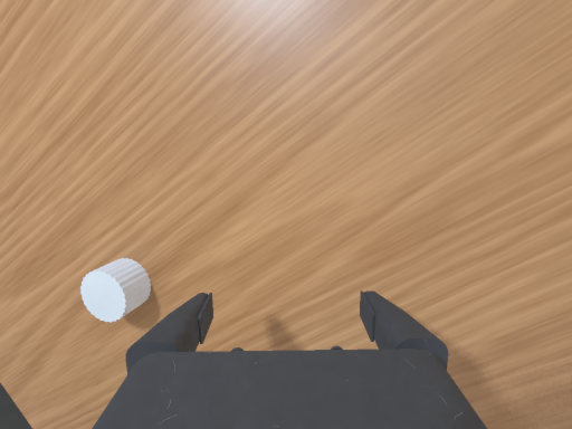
Q1. If you measured from the camera, would the point at [25, 280] or the cap @ [115, 289] be closer?
A1. cap @ [115, 289]

Q2. Depth of the point at [111, 307] from the viewer in m? Number only.
A2. 0.223

Q3. Determine whether the point at [142, 198] is positioned farther from the camera than the point at [506, 362]. Reply YES or NO.
A3. YES

Q4. Give me the depth of the point at [94, 379]. Use m. Number only.
A4. 0.280

Q5. What is the depth value of the point at [508, 51] in m? Number only.
A5. 0.153

Q6. How far back from the lens is the point at [418, 70] in m? Number only.
A6. 0.165

Q7. How far is the cap @ [115, 289] away from the point at [506, 362] in m? Number only.
A7. 0.235

